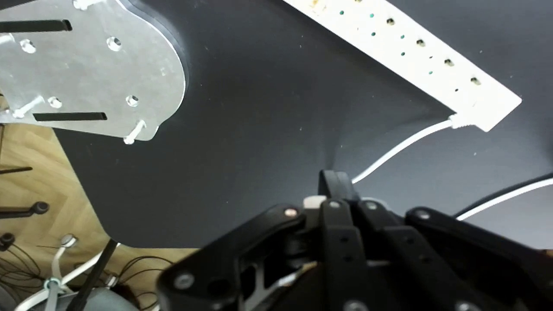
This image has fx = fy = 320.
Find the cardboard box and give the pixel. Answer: Not in this picture.
